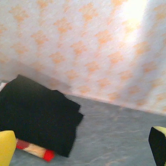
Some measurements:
* **the black tee near (33,114) horizontal side vs hand:** Left
* **the red tee near (36,150) alignment move from the gripper's centerline:** 4.9 inches left; 10.3 inches down
